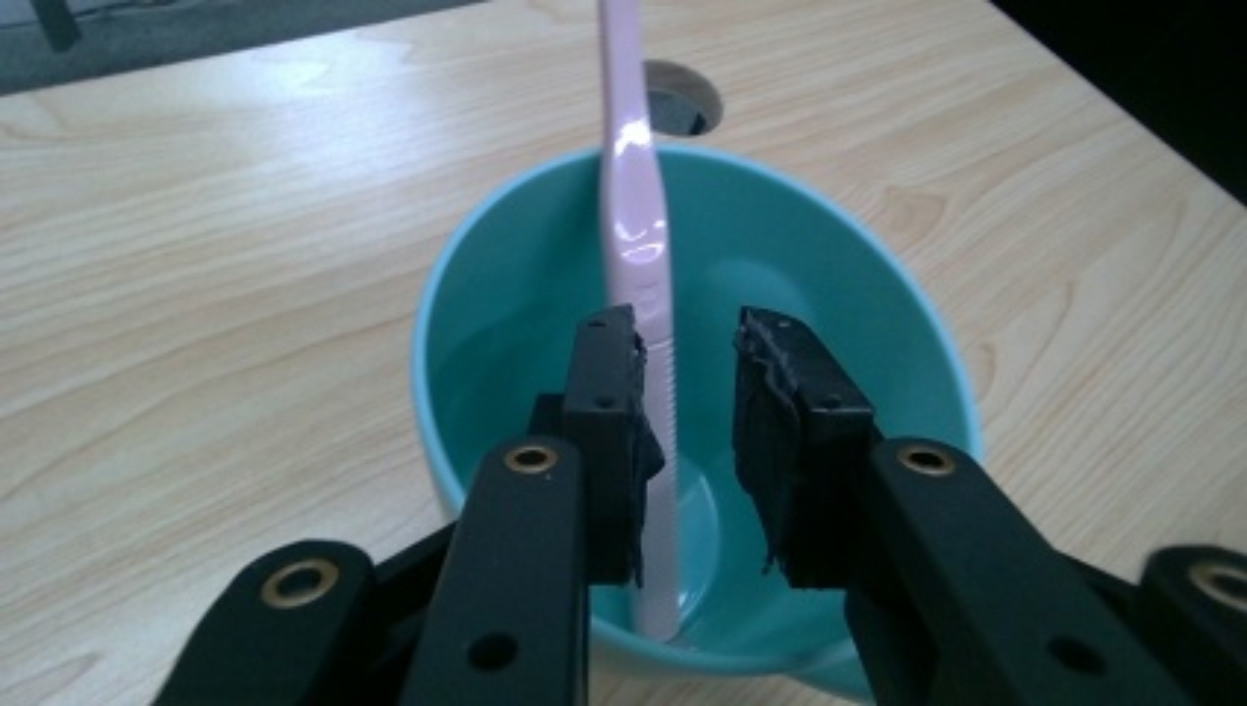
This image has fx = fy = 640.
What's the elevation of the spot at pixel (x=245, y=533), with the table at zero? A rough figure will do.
0 cm
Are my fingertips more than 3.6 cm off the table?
yes
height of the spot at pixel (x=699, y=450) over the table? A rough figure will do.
2 cm
